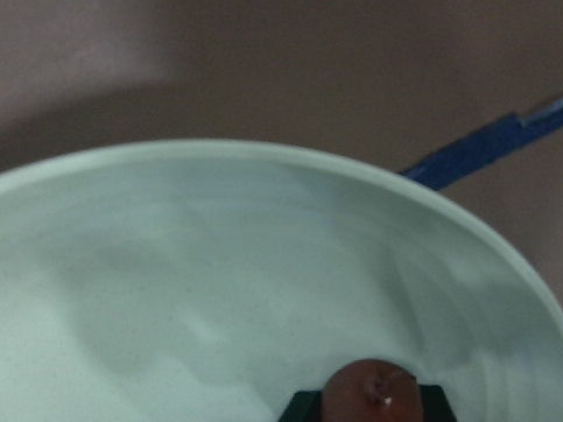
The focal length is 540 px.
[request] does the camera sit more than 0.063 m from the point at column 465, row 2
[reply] Yep.
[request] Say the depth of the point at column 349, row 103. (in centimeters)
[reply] 12.5 cm.
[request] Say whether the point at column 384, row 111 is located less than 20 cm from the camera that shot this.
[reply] Yep.
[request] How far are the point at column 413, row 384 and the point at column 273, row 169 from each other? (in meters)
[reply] 0.069 m.
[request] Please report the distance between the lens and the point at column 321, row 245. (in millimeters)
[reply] 130 mm.
